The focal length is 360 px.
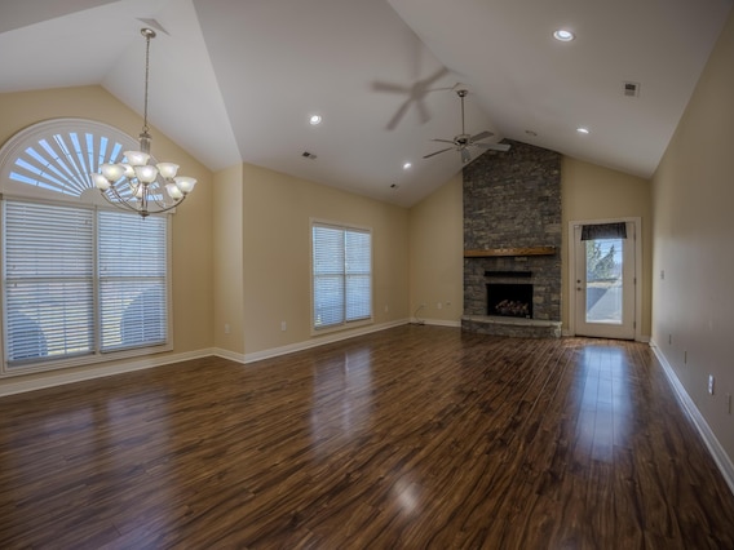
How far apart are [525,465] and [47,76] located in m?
5.69

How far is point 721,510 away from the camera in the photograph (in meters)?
1.98

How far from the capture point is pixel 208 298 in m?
5.45

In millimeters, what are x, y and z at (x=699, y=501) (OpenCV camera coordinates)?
(1817, 1244, 2056)

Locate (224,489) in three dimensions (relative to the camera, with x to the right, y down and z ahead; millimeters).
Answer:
(-854, 1280, 2078)

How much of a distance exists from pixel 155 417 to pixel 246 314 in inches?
81.9

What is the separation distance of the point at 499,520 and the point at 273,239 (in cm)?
460

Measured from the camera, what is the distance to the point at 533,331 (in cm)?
684

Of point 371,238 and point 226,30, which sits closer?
point 226,30

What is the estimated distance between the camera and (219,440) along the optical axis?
269 cm

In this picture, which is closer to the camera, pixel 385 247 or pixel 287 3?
pixel 287 3

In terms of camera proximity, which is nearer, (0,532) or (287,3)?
(0,532)

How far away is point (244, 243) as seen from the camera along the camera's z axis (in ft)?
16.7

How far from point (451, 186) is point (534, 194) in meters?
1.79

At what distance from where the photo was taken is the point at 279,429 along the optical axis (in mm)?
2909

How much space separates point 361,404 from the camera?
11.3 ft

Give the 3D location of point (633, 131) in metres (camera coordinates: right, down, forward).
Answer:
(3.17, -1.72, 4.43)

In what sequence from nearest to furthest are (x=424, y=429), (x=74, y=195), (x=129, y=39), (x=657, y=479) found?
(x=657, y=479)
(x=424, y=429)
(x=129, y=39)
(x=74, y=195)

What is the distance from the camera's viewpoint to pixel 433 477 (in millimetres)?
2244

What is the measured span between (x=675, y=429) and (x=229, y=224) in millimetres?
5423

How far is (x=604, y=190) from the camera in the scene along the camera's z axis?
6707 millimetres

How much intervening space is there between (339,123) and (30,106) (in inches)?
140

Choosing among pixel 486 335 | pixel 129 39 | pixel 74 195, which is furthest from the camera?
pixel 486 335
